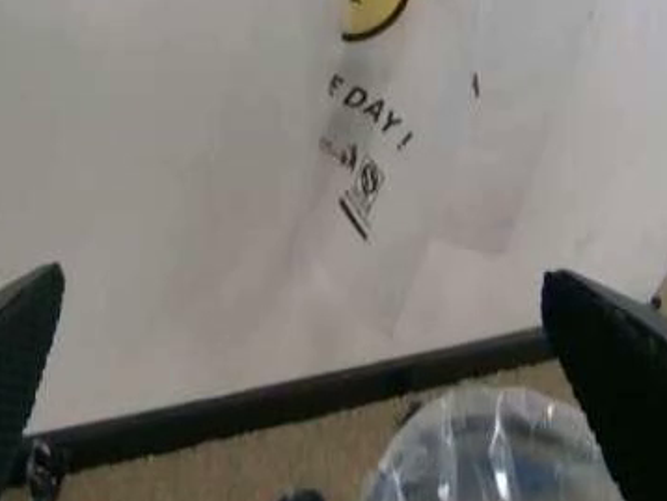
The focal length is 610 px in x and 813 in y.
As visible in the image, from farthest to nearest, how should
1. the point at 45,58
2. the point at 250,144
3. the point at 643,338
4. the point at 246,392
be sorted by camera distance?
the point at 246,392, the point at 250,144, the point at 45,58, the point at 643,338

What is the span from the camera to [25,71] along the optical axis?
1.244 ft

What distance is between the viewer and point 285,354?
634 mm

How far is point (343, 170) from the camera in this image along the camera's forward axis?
0.496m

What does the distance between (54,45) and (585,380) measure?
36.8 centimetres

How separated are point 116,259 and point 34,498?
21.3 centimetres

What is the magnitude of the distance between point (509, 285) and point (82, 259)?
0.477 m

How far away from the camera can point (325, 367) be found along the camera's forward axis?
0.669m

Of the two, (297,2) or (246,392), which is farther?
(246,392)

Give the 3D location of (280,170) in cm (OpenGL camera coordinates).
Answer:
(-4.6, 4.9, -50.7)

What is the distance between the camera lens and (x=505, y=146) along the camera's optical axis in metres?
0.509

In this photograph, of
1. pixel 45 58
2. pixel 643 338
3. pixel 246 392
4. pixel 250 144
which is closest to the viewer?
pixel 643 338

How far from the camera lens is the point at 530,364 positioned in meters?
0.819

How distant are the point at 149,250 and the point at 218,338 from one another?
0.115 metres

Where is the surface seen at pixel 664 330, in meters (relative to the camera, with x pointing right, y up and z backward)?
(0.052, -0.010, -0.103)

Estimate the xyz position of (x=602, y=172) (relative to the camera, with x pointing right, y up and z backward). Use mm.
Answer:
(279, 60, -679)

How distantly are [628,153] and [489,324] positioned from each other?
20.1 cm

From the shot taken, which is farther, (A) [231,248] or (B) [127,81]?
(A) [231,248]

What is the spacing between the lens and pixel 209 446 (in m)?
0.644

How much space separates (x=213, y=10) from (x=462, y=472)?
277mm

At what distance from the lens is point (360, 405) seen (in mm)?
719

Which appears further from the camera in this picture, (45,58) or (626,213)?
(626,213)

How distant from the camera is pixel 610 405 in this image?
0.363 feet
